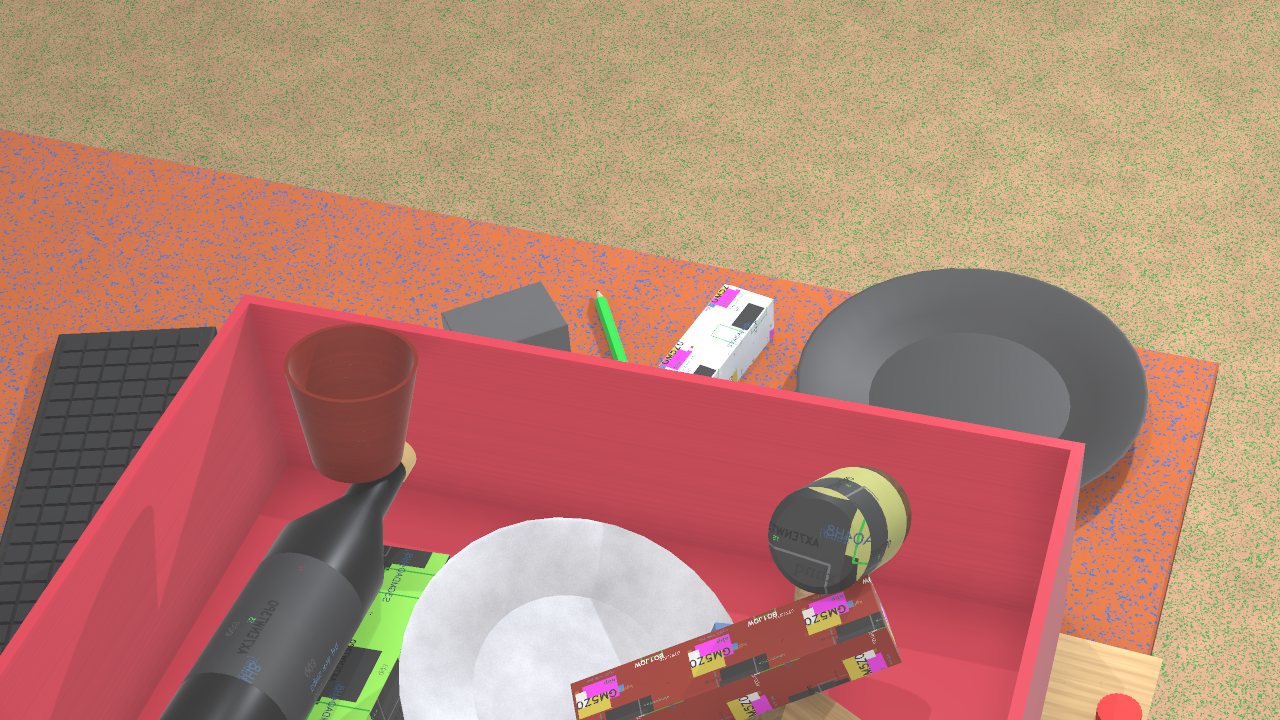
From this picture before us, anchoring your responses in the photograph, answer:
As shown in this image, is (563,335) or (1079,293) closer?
(563,335)

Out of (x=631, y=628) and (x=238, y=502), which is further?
(x=238, y=502)

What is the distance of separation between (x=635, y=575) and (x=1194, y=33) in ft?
6.21

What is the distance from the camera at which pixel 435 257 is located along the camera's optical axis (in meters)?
1.79

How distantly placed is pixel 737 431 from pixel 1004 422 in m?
0.27

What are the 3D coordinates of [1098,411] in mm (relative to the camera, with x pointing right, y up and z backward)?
(348, -39, -1593)

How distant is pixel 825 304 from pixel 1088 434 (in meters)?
0.25

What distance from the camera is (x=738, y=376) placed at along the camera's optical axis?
1.65 m

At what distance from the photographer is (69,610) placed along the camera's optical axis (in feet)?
4.35

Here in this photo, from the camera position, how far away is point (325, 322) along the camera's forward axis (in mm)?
1485

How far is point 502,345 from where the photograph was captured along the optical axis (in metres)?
1.45

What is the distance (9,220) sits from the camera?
6.094ft

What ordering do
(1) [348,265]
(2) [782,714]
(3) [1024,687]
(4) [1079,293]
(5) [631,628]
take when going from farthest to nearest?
(4) [1079,293], (1) [348,265], (5) [631,628], (2) [782,714], (3) [1024,687]

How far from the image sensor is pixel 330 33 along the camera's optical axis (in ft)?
10.23

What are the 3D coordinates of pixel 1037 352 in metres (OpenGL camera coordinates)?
(0.314, 0.006, -1.653)

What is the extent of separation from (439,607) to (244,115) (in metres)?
1.77

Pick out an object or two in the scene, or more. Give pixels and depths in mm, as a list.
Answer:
- bottle (295,612): 1300 mm
- box (749,663): 1277 mm

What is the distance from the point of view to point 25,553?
1.54 meters
